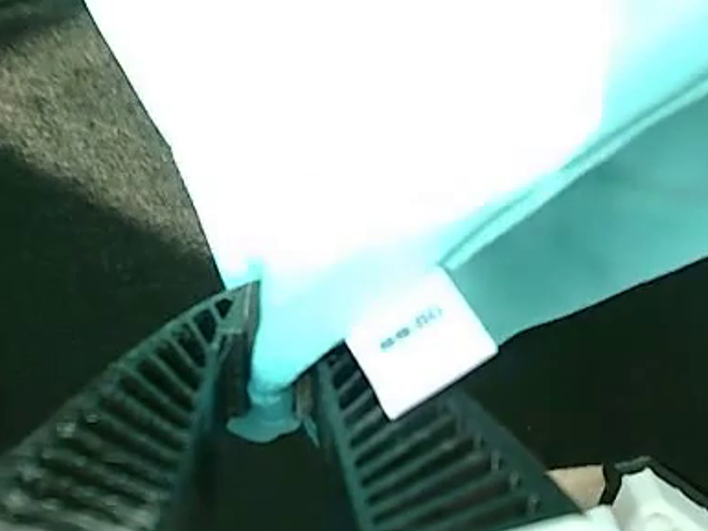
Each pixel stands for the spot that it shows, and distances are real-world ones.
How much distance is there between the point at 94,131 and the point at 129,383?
0.12m

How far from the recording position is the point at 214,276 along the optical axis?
0.781ft

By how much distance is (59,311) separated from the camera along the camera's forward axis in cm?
24.5

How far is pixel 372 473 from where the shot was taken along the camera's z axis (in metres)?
0.10

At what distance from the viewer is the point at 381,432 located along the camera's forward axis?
102mm

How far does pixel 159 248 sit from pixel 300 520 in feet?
0.37

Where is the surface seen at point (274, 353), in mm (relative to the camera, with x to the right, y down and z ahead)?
(-12, 13, 125)

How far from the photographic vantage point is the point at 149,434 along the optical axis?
0.10m

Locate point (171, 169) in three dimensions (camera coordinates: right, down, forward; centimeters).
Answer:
(-4.8, -2.5, 22.1)

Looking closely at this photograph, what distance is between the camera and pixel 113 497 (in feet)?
0.30

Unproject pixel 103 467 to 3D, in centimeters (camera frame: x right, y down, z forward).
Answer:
(-2.7, 2.2, 9.4)

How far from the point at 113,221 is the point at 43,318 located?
0.04 meters

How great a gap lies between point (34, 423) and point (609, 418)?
0.592 ft

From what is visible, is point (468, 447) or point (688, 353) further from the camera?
point (688, 353)

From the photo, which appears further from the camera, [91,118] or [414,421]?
[91,118]

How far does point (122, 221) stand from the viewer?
22.8cm

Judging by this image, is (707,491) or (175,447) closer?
(175,447)

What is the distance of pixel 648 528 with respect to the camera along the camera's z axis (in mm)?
260

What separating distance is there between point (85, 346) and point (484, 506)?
185 millimetres

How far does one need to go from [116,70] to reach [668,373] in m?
0.18

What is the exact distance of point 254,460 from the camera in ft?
0.91
